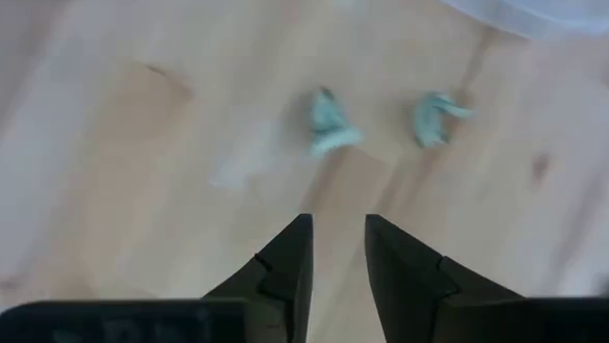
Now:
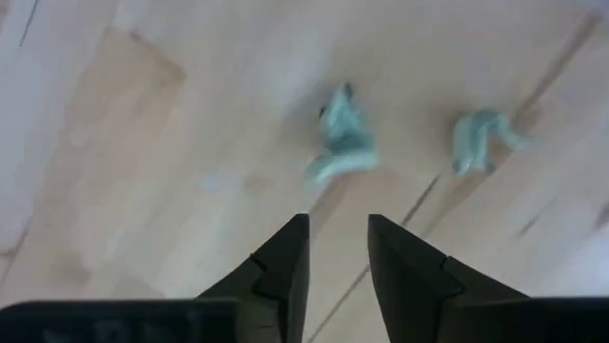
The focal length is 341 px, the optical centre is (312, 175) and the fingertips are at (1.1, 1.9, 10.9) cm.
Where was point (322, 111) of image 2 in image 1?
[309, 110]
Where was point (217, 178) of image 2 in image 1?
[222, 179]
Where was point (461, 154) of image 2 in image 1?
[421, 132]
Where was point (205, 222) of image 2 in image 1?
[211, 224]
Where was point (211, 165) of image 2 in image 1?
[216, 168]
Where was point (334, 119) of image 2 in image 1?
[318, 113]
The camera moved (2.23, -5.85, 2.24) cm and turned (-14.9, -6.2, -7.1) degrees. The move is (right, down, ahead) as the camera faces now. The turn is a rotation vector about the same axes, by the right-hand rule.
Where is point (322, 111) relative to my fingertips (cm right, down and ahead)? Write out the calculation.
In image 1: (309, 110)
Lens distortion: small
Without the rotation = (309, 110) rotated by (14.9, 6.2, 7.1) degrees = (362, 13)
Parallax in y = 13 - 111 = -98 px
Pixels from centre = 13 - 175 = -162 px
Depth = (focal length * move down - pixels from centre * move ahead) / parallax = (341 * (-5.85) - (-162) * 2.24) / (-98) = (-1994.85 - (-362.88)) / (-98) = -1631.97 / (-98) = 16.7 cm
Right of the camera = (x - centre x) * depth / focal length = (322 - 312) * 16.7 / 341 = 0.5 cm
Down from the camera = (y - centre y) * depth / focal length = (111 - 175) * 16.7 / 341 = -3.1 cm
Offset = (right, down, depth) - fingertips = (0.5, -3.1, 16.7) - (1.1, 1.9, 10.9) = (-0.6, -5.0, 5.8) cm
If I closed now, would that point be between the fingertips? no
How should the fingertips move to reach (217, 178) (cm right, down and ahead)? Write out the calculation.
In image 1: (222, 179)
Lens distortion: small
Without the rotation = (222, 179) rotated by (14.9, 6.2, 7.1) degrees = (264, 80)
Parallax in y = 80 - 178 = -98 px
Pixels from centre = 80 - 175 = -95 px
Depth = (focal length * move down - pixels from centre * move ahead) / parallax = (341 * (-5.85) - (-95) * 2.24) / (-98) = (-1994.85 - (-212.8)) / (-98) = -1782.05 / (-98) = 18.2 cm
Right of the camera = (x - centre x) * depth / focal length = (217 - 312) * 18.2 / 341 = -5.1 cm
Down from the camera = (y - centre y) * depth / focal length = (178 - 175) * 18.2 / 341 = 0.2 cm
Offset = (right, down, depth) - fingertips = (-5.1, 0.2, 18.2) - (1.1, 1.9, 10.9) = (-6.2, -1.7, 7.3) cm
If I closed now, would that point be between the fingertips? no
